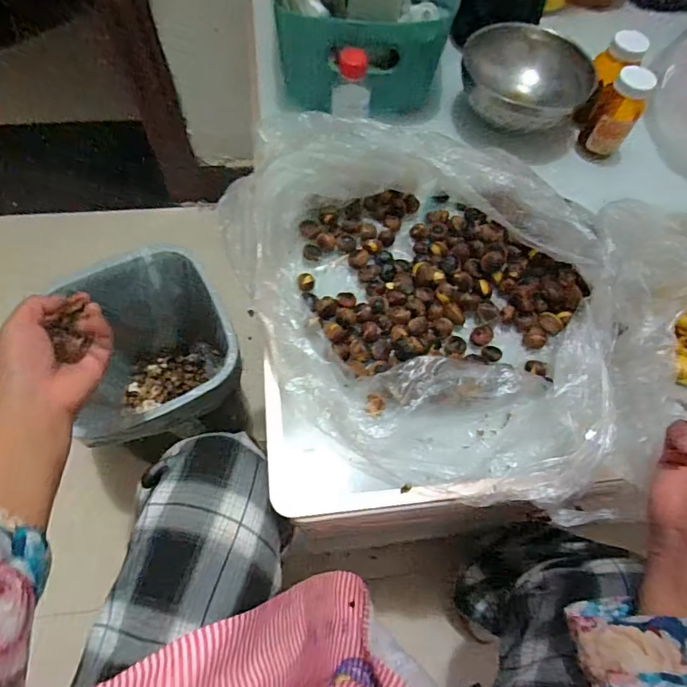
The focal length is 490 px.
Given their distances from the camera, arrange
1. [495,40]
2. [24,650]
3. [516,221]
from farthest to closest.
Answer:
1. [495,40]
2. [516,221]
3. [24,650]

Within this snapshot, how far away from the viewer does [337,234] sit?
1.670 feet

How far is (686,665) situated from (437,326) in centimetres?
29.5

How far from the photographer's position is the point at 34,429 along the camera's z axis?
34.9 centimetres

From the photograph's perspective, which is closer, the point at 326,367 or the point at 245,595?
the point at 245,595

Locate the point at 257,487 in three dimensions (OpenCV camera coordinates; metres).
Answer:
(-0.070, 0.117, 0.393)

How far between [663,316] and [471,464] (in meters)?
0.204

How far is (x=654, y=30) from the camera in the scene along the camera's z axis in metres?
0.668

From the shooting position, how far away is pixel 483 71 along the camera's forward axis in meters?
0.595

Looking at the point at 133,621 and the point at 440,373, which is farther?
the point at 440,373

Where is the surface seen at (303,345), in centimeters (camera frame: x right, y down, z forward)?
(-3.5, 0.2, 42.2)

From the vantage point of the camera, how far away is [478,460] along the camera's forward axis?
41.5cm

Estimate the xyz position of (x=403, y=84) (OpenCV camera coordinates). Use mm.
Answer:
(69, -296, 557)

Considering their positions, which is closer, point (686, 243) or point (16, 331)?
point (16, 331)

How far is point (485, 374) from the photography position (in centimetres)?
42.7

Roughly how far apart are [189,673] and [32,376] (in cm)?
24.8

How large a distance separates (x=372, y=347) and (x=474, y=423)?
0.369 ft

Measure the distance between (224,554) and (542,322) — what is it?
13.63 inches

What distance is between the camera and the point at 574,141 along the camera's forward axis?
609mm

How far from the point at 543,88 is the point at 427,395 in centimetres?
41.4

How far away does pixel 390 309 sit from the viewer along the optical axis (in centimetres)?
47.0

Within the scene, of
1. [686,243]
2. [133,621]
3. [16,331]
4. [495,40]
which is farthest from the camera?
[495,40]

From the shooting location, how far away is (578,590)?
0.385 meters
